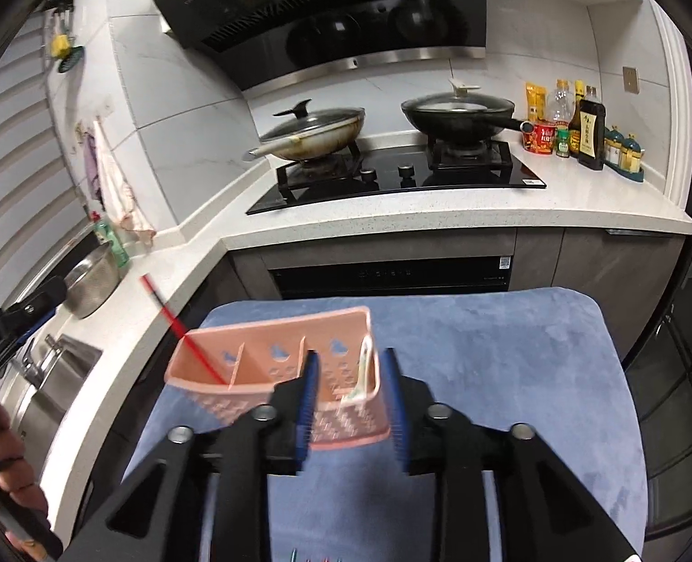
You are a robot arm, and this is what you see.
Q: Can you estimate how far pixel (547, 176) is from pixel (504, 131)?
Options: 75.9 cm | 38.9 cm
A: 38.9 cm
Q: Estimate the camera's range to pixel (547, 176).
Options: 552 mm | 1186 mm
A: 552 mm
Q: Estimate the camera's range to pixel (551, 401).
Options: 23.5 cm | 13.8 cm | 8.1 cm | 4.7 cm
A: 23.5 cm
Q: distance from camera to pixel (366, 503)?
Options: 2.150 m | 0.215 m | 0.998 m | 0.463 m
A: 0.215 m
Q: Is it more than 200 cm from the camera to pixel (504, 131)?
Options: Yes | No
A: No
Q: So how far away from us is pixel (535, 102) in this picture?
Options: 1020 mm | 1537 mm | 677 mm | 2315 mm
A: 677 mm
